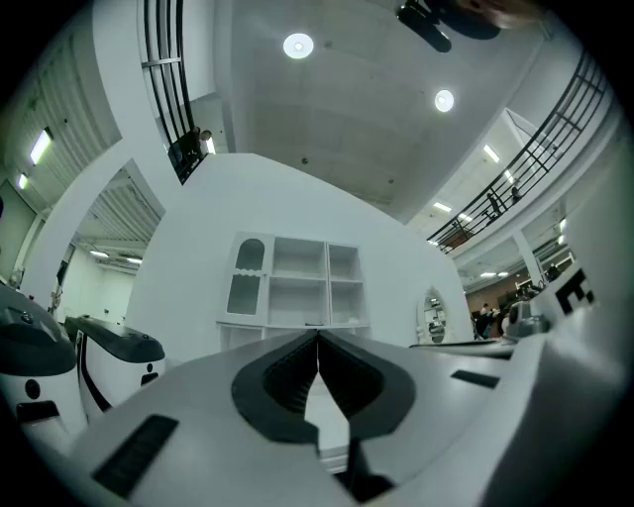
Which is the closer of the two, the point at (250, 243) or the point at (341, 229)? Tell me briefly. Pretty sure it's the point at (250, 243).
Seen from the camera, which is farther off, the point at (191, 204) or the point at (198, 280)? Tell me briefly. The point at (191, 204) is the farther one.
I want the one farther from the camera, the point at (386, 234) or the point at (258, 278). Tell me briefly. The point at (386, 234).
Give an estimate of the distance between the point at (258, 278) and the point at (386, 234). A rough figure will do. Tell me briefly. 1.6 m
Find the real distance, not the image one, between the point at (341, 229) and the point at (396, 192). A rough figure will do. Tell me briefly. It's about 5.0 m.
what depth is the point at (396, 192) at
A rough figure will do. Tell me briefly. 5.1 m from the camera.
